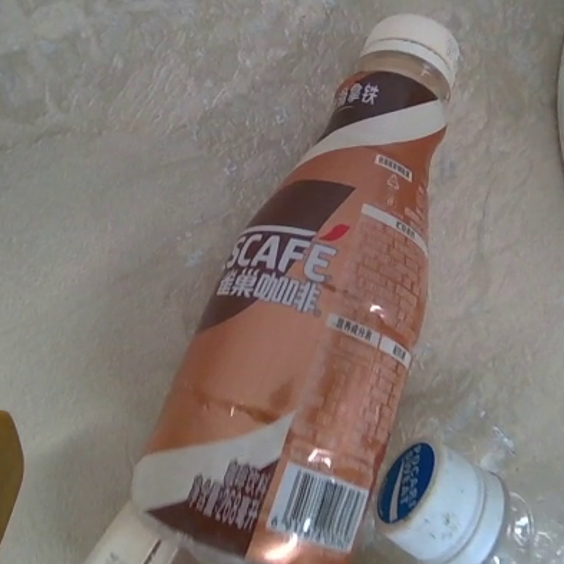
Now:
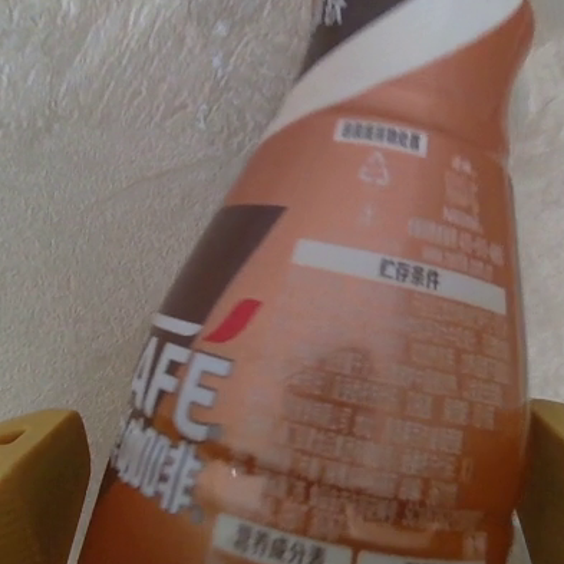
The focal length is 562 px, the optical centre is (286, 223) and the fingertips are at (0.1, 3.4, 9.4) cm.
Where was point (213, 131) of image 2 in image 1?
[201, 141]
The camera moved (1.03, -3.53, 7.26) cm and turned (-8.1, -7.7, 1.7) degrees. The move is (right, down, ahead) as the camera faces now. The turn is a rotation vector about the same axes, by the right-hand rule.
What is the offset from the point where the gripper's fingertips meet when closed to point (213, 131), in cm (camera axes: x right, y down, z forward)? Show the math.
In image 1: (201, 141)
Lens distortion: small
Corrected for the turn = (201, 141) rotated by (8.1, 7.7, -1.7) degrees = (272, 60)
Shift in y = 60 - 131 = -71 px
Pixels from centre = 60 - 223 = -163 px
Depth = (focal length * move down - pixels from centre * move ahead) / shift = (562 * (-3.53) - (-163) * 7.26) / (-71) = (-1983.86 - (-1183.38)) / (-71) = -800.48 / (-71) = 11.3 cm
Right of the camera = (x - centre x) * depth / focal length = (213 - 286) * 11.3 / 562 = -1.5 cm
Down from the camera = (y - centre y) * depth / focal length = (131 - 223) * 11.3 / 562 = -1.8 cm
From the fingertips = (right, down, depth) - fingertips = (-1.5, -1.8, 11.3) - (0.1, 3.4, 9.4) = (-1.6, -5.2, 1.9) cm
Between the fingers? no
